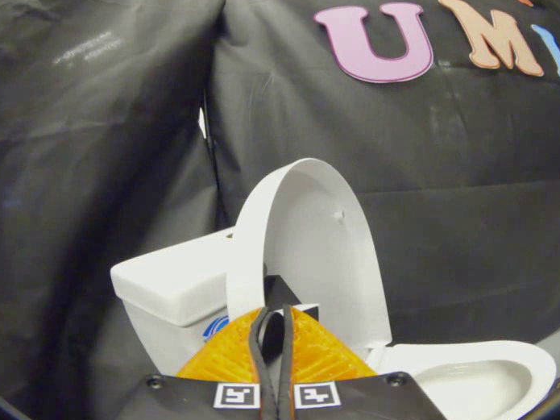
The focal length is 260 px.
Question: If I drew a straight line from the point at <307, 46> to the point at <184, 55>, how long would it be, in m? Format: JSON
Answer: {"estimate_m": 0.308}

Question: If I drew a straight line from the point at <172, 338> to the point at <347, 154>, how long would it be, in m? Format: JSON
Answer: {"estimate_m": 0.541}

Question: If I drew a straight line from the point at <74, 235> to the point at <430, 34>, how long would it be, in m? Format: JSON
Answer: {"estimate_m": 0.912}

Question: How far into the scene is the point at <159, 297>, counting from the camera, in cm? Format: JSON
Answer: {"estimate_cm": 17.4}

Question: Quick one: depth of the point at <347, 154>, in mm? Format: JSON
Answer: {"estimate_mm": 583}

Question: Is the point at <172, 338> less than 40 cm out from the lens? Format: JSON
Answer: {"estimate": true}

